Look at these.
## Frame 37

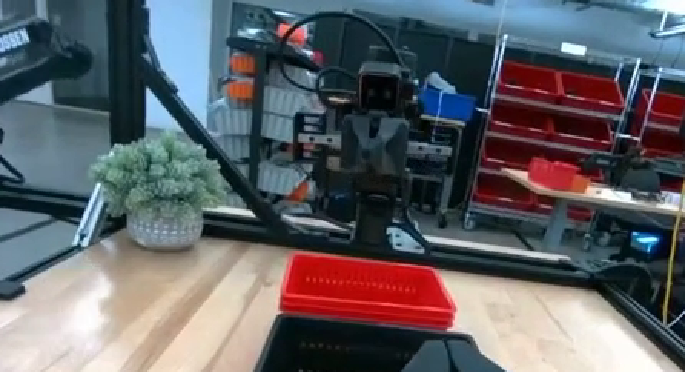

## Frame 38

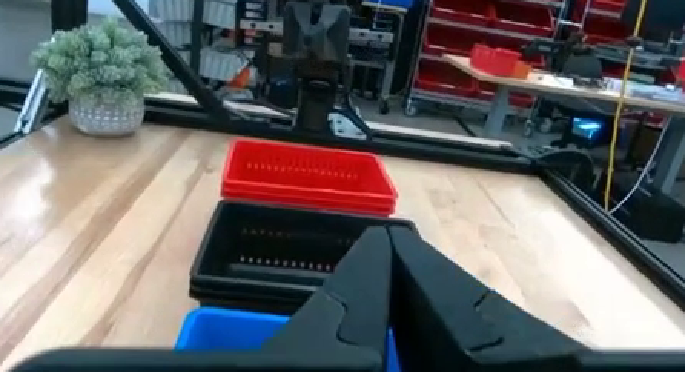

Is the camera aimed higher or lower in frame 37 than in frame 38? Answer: Higher
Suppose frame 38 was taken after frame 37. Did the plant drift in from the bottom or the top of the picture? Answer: The bottom
